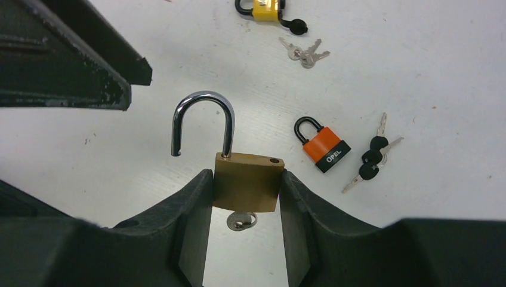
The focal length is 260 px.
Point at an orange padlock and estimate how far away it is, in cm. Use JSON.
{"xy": [326, 149], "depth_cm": 31.8}
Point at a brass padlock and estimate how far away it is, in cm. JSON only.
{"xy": [246, 173], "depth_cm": 13.2}
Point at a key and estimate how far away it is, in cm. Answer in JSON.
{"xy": [294, 49], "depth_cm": 35.0}
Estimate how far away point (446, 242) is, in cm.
3.2
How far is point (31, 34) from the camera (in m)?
0.099
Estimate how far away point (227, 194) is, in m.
0.136
